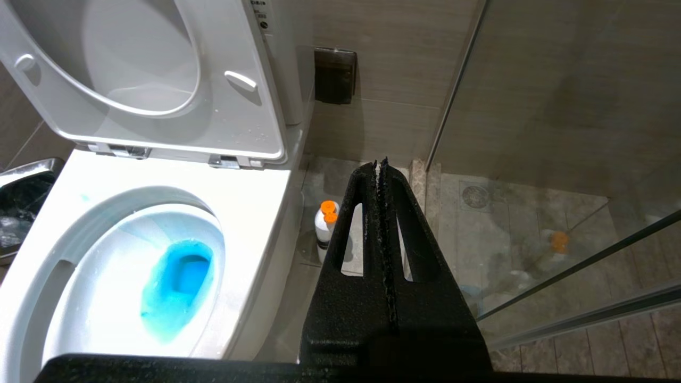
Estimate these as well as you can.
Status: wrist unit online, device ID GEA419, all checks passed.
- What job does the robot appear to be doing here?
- It seems to be cleaning a toilet in a bathroom.
- Along the viewing direction, how far away is the point at (x=198, y=313) (centimeters)?
- 65.5 centimeters
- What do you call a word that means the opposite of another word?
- A word that means the opposite of another is called an antonym.
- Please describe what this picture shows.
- A black gripper is held over a bathroom floor beside an open white toilet with blue water in it, with a bottle on the floor and a glass panel on the right.
- Find the distance between the point at (x=189, y=195) and the camera. Use centimeters.
- 61.4 centimeters
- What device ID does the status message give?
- The device ID is GEA419.
- More than 30 centimeters between the camera and the bowl at (x=159, y=255)? Write 1 for yes and 0 for no.
- 1
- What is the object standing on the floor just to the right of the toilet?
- A white bottle with an orange cap
- The point at (x=570, y=189) vs the point at (x=582, y=40): is the first one nearer the camera? Write 1 for yes and 0 for no.
- 0
